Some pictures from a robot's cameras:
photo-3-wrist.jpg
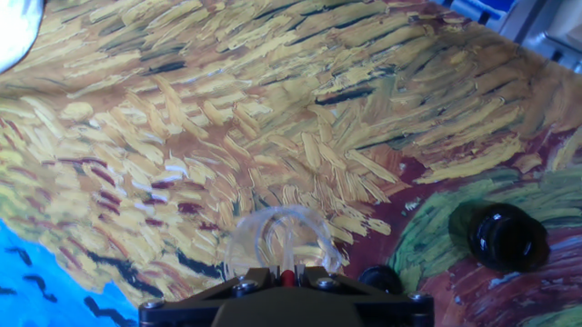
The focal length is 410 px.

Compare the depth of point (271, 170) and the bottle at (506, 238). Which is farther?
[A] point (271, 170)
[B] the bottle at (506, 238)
[A]

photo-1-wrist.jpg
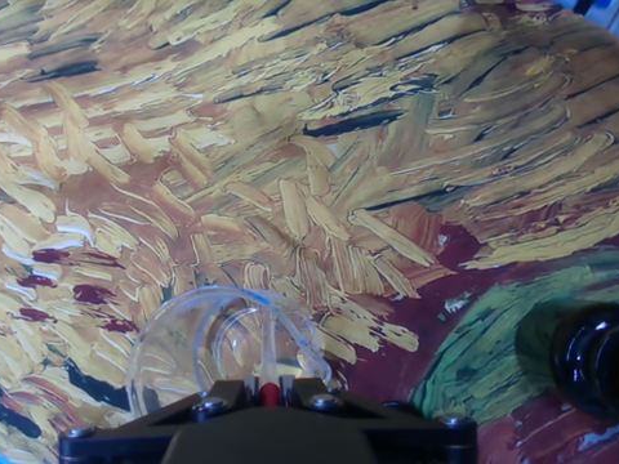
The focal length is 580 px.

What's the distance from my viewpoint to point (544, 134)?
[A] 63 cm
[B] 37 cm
[B]

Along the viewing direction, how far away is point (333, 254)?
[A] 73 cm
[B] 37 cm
[B]

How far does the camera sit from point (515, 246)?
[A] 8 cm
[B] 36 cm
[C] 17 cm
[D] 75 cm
[B]

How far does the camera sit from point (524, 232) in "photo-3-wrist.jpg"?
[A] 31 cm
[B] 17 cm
[A]

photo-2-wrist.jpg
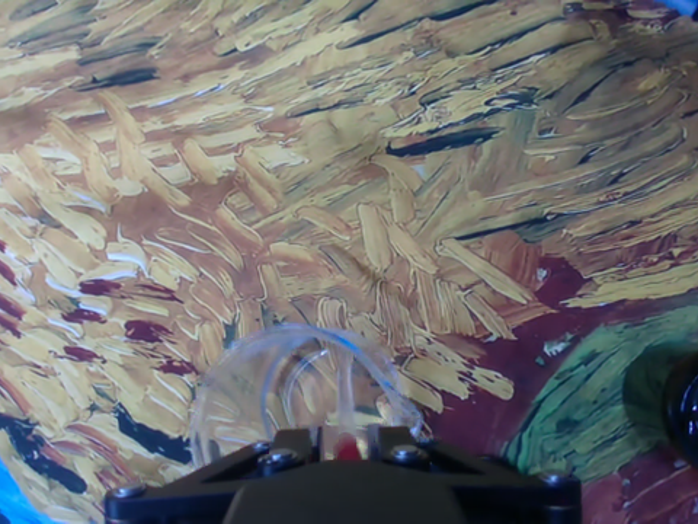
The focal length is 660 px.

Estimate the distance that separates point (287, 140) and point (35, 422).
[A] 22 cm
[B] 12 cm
[A]

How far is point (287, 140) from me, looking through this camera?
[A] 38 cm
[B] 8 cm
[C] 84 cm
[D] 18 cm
[A]

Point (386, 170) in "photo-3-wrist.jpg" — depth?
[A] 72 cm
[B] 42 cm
[B]

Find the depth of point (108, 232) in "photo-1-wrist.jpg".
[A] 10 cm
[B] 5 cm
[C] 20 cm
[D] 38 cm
[D]

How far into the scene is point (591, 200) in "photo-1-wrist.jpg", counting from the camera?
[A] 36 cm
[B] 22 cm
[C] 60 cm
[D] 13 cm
[A]

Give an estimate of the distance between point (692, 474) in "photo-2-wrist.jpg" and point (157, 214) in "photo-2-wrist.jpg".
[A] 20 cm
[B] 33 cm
[B]

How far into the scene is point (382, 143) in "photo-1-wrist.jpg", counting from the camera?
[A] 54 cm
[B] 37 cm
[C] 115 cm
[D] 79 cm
[B]

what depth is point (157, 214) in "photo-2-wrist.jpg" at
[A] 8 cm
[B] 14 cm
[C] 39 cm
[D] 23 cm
[C]

